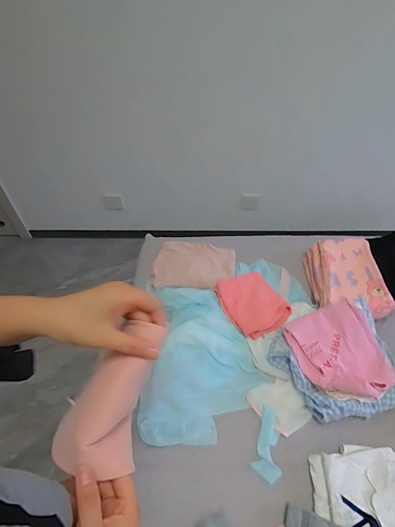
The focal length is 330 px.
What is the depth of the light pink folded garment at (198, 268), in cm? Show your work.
Edges: (152, 264), (235, 266)
Actual size: about 26.5 cm
Size in pixels = sqrt((235 - 152)^2 + (266 - 264)^2) = 83 px
Depth = focal length * actual size / size in pixels = 330 * 26.5 / 83 = 105.4 cm
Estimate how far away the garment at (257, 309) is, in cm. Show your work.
Edges: (226, 279), (274, 331)
Actual size: about 20.6 cm
Size in pixels = sqrt((274 - 226)^2 + (331 - 279)^2) = 71 px
Depth = focal length * actual size / size in pixels = 330 * 20.6 / 71 = 95.7 cm
